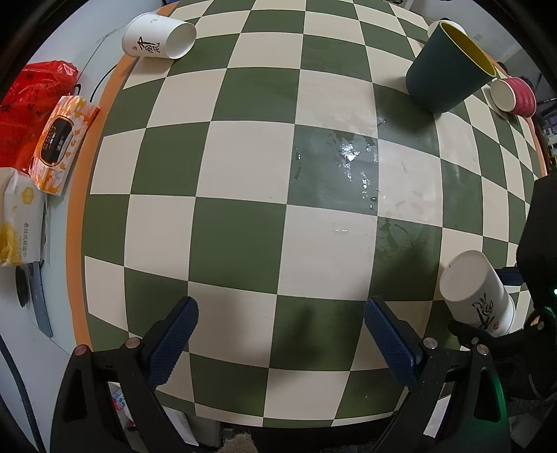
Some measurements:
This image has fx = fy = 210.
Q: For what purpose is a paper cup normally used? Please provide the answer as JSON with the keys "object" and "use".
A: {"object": "paper cup", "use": "holding beverages for drinking"}
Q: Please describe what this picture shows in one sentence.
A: The picture shows a view from above of a table with a green and cream checkered surface, with several cups on it, some liquid spilled near the middle, and dark gripper parts at the edges.
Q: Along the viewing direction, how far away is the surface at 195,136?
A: around 16.8 cm
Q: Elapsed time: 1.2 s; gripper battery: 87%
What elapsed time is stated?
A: The stated elapsed time is 1.2 s.
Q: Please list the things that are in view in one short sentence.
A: In view are a checkered table surface, several cups, a dark green container, soft packs, a red plastic bag and dark gripper parts.
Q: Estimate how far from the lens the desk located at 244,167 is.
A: around 16.7 cm
